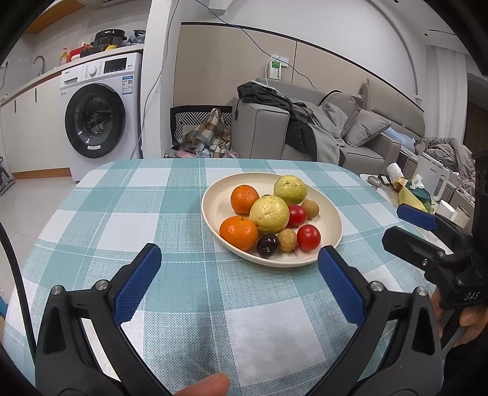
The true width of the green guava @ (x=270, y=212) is 51 mm.
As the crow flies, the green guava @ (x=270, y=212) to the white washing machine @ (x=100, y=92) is 1317 mm.
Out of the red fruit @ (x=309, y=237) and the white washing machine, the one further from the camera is the white washing machine.
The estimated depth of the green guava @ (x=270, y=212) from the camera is 246 mm.
